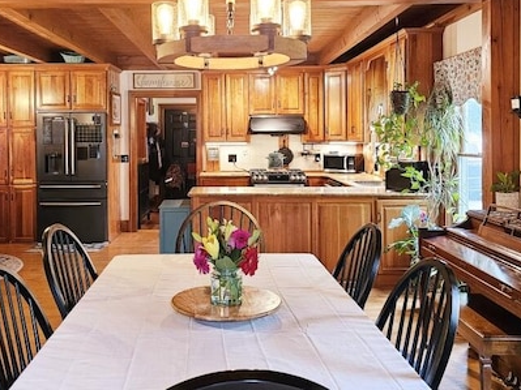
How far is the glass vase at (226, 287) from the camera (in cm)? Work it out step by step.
Edge pixels: (226, 269), (226, 306)
True size ≈ 13.6 cm
Apparent size = 306 - 269 = 37 px
Focal length ≈ 540 px
Distance = focal length · true size / apparent size = 540 · 13.6 / 37 = 198.5 cm
